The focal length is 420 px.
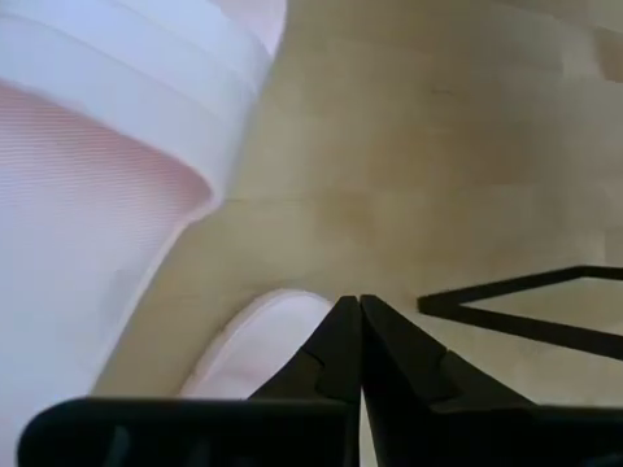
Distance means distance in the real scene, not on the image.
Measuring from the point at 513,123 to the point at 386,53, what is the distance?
0.464 ft

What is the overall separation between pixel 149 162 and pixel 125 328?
7.6cm

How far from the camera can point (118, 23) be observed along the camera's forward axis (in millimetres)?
138

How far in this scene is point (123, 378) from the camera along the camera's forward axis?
0.187m

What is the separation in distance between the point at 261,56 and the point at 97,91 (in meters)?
0.071

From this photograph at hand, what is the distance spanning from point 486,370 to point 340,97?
236 mm

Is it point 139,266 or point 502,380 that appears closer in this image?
point 139,266

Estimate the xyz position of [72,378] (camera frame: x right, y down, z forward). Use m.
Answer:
(-0.100, 0.060, 0.172)

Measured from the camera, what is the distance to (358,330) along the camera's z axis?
80 mm

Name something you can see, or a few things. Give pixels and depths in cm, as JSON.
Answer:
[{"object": "pink slide", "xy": [59, 222], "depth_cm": 17.1}]

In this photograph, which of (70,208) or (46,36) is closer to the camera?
(46,36)

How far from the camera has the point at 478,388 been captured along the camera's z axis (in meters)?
0.061

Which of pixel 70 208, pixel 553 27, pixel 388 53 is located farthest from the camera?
pixel 553 27

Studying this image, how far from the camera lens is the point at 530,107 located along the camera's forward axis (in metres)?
0.361

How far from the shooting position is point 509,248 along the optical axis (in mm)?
345

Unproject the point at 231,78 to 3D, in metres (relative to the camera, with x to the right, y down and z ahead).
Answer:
(-0.031, -0.060, 0.162)

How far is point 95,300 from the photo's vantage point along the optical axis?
180 mm

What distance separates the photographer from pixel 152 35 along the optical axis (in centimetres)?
14.3
